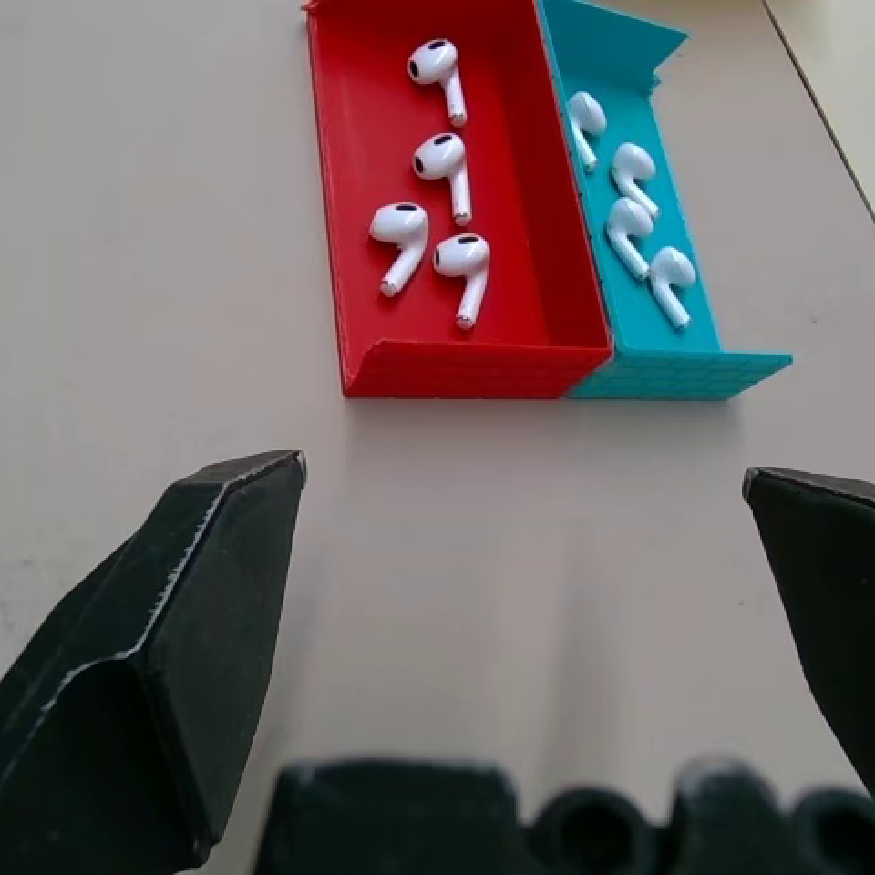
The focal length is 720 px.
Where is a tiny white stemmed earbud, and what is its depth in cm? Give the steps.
Location: (400, 223)
Edge pixels: (399, 205), (399, 292)
Size in the image = 292 − 205 = 87 px
True size ≈ 2.7 cm
Distance = focal length × true size ÷ size in the image = 720 × 2.7 ÷ 87 = 22.3 cm
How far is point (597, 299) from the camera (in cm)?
21.5
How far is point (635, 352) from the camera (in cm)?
21.5
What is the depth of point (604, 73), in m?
0.294
